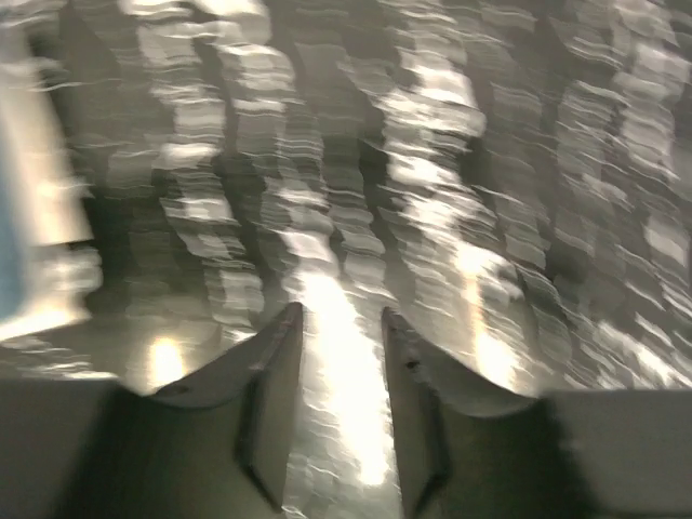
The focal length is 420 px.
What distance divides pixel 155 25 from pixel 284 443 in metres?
0.281

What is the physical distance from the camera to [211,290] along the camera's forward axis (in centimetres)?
28.2

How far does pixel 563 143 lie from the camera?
0.350 meters

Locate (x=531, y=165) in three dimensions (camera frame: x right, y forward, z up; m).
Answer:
(0.150, 0.343, 0.080)

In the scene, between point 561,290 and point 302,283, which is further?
point 561,290

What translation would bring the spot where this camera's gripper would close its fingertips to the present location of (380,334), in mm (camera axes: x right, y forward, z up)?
(26, 162, -33)

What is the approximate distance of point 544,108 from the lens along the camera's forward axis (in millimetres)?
346

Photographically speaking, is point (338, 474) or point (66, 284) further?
point (338, 474)

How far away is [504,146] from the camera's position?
337 mm

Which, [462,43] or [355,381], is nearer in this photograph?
[355,381]

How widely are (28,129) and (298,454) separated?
272 mm

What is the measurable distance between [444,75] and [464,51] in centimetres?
2.7

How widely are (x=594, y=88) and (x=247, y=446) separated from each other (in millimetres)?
410

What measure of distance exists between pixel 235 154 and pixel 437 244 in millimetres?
161

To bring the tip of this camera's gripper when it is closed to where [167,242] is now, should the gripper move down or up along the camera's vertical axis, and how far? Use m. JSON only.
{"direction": "up", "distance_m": 0.033}

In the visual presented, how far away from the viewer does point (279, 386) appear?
102mm

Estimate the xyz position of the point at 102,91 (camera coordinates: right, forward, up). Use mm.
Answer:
(-156, 266, 110)

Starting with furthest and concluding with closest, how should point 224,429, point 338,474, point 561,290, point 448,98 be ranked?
point 561,290 > point 448,98 > point 338,474 > point 224,429

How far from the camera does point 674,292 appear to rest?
1.248ft

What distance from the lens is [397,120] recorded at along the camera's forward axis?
12.38 inches

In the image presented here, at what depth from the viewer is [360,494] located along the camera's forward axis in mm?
308

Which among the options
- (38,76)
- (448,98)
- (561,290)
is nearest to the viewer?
(38,76)

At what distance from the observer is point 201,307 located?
0.922 feet

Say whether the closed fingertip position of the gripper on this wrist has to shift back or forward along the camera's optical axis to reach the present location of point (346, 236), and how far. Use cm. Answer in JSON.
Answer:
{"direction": "forward", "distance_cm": 15.6}

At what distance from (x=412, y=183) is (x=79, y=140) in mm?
225

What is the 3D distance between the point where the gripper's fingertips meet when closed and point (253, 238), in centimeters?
15.8

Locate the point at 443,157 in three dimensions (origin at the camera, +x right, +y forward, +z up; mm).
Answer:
(74, 324, 82)
